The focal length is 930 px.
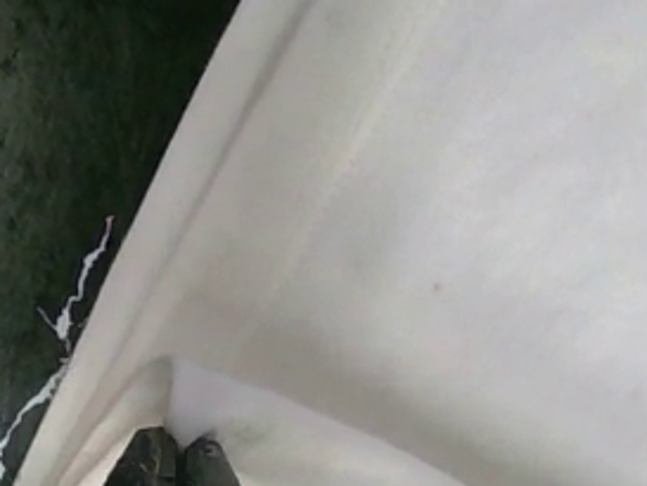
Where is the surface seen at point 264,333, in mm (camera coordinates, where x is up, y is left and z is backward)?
(-17, 11, -173)

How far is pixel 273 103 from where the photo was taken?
16.4 centimetres

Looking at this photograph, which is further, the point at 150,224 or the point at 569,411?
the point at 569,411

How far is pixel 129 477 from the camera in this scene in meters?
0.120

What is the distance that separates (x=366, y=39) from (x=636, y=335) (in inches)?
3.06

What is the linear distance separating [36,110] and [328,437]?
8.2 cm

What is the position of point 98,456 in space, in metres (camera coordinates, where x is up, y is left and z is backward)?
(-0.041, 0.044, -0.173)

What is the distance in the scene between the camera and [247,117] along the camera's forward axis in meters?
0.164

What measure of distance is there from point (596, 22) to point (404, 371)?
0.228 feet

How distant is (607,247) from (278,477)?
7.5cm

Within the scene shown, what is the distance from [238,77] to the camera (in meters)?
0.163

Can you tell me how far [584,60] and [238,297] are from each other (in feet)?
0.240

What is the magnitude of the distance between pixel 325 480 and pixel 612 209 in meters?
0.073

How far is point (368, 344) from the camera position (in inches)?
6.93

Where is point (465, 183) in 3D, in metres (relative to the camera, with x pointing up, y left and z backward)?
(0.010, -0.025, -0.172)

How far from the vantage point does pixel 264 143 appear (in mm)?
165

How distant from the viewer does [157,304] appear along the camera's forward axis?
0.556 feet

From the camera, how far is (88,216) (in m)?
0.165

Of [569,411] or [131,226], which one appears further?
[569,411]

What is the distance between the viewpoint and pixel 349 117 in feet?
0.547
